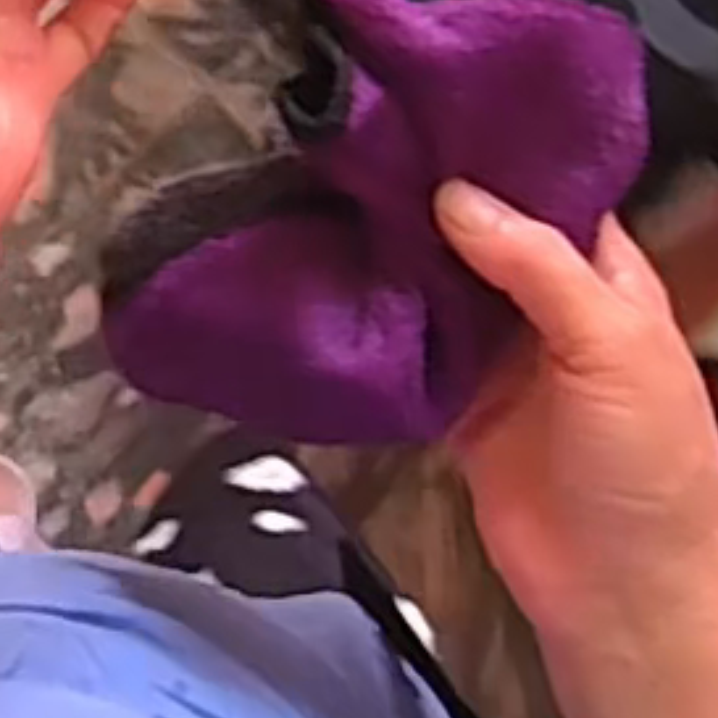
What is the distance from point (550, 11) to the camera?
1.278 feet

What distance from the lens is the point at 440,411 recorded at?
1.378 feet

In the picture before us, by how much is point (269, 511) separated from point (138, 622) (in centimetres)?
30.5

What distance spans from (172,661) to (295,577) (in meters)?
0.269

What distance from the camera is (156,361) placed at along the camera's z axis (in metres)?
0.456

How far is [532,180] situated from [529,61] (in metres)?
0.034

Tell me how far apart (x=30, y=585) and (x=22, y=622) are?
17mm

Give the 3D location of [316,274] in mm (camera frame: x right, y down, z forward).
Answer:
(-12, -24, 418)

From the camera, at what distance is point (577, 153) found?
0.408 m

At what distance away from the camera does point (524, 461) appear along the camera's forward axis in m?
0.424

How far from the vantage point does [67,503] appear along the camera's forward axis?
1.330 metres

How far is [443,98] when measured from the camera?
392mm

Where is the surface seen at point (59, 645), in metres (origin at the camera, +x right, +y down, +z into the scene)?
(-0.089, 0.085, 0.444)

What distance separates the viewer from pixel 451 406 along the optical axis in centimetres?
42.1

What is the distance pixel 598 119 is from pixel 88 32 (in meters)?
0.139

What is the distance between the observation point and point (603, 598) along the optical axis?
16.20 inches

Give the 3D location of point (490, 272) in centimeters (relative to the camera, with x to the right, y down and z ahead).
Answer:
(3.5, -2.4, 40.3)
